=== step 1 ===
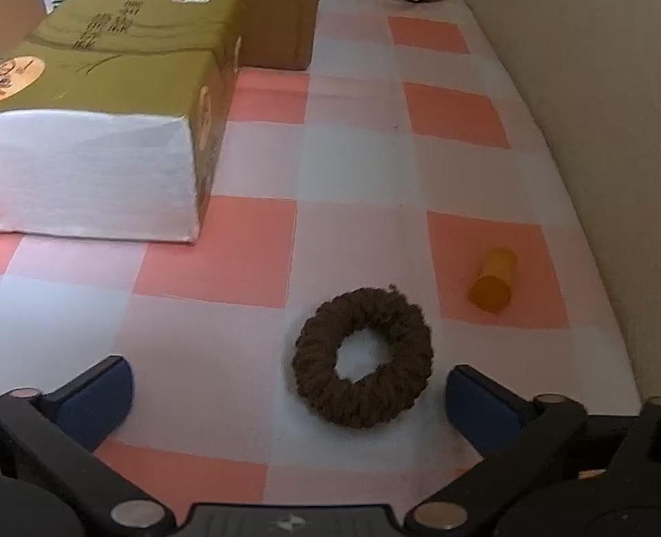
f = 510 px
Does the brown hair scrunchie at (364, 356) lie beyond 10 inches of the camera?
nope
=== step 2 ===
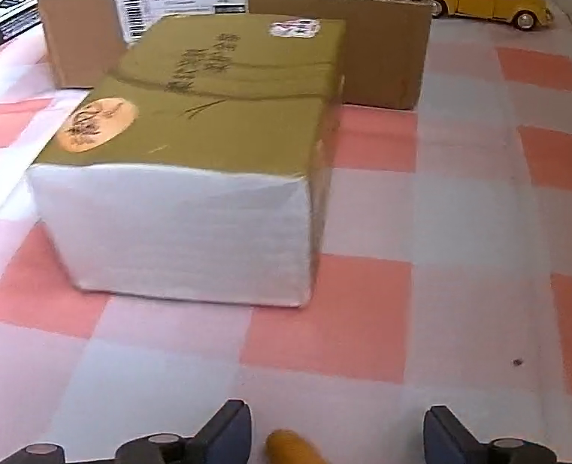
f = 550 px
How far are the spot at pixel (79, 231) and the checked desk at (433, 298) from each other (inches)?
5.0 inches
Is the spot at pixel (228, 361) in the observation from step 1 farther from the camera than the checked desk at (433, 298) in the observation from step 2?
nope
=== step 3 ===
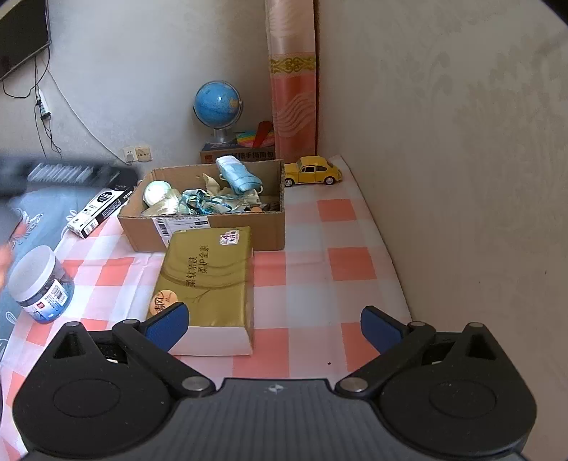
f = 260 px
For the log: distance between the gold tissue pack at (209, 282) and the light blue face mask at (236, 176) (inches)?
6.1 inches
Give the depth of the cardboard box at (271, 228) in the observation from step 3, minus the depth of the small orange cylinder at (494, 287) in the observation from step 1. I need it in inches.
5.6 inches
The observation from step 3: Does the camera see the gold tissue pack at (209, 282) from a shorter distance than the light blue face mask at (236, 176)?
yep
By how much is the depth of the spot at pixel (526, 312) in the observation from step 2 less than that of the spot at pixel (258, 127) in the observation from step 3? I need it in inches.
39.8 inches
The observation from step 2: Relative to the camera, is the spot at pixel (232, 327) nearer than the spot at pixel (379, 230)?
yep
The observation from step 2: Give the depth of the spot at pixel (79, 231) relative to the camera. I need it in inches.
7.3 inches
